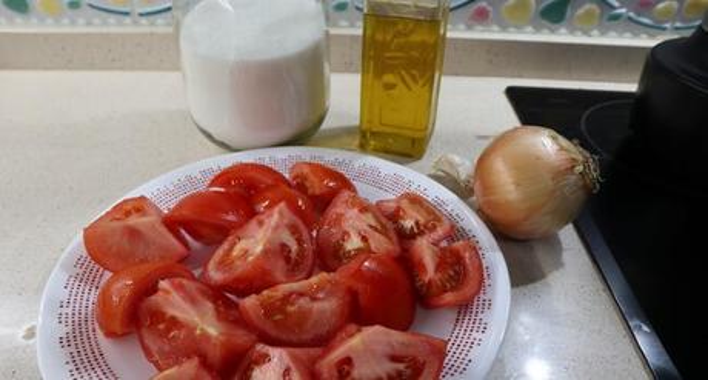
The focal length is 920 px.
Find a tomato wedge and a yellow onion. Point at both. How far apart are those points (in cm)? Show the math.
Tomato wedge: pixel (191, 326), depth ≈ 49.9 cm
Yellow onion: pixel (533, 182), depth ≈ 57.2 cm
Difference in the image plane ≈ 21.4 cm
Depth difference = 57.2 − 49.9 = 7.3 cm
Straight-line distance = √(difference in the image plane² + depth difference²) = √(21.4² + 7.3²) = 22.6 cm
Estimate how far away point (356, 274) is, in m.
0.52
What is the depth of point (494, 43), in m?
0.77
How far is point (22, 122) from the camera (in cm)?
71.7
